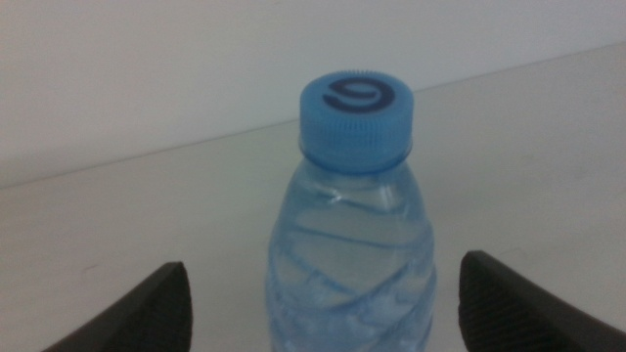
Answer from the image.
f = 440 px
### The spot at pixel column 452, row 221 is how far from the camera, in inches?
Somewhere near 12.6 in.

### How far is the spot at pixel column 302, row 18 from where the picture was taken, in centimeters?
The spot at pixel column 302, row 18 sits about 36.3 cm away.

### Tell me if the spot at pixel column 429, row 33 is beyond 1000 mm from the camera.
no

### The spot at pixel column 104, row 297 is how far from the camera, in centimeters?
The camera is 27.4 cm from the spot at pixel column 104, row 297.

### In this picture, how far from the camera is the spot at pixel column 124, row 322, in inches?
Close to 3.4 in.

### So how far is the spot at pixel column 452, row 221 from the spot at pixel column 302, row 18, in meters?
Somewhere around 0.200 m.

